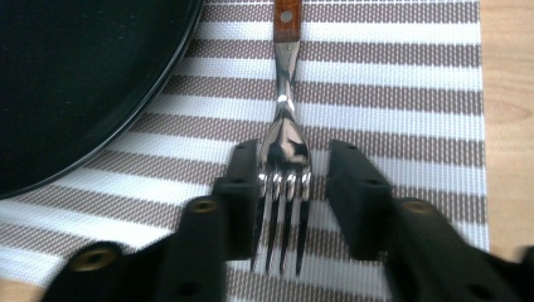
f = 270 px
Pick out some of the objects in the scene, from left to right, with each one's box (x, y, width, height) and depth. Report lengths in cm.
1. black plate: [0, 0, 202, 199], 15.1 cm
2. striped placemat: [0, 0, 489, 301], 12.5 cm
3. fork with wooden handle: [251, 0, 60, 274], 11.8 cm

